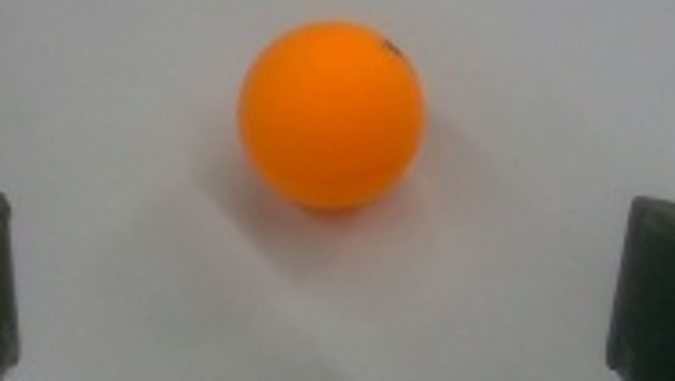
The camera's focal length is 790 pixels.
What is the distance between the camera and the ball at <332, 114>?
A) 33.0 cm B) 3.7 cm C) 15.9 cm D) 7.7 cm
C) 15.9 cm
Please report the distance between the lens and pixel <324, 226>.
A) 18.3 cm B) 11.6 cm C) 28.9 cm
A) 18.3 cm
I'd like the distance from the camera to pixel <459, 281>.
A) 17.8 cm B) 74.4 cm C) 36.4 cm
A) 17.8 cm
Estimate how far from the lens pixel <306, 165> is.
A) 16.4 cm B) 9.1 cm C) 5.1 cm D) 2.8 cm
A) 16.4 cm
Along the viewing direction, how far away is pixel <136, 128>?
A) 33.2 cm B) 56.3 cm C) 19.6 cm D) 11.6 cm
C) 19.6 cm
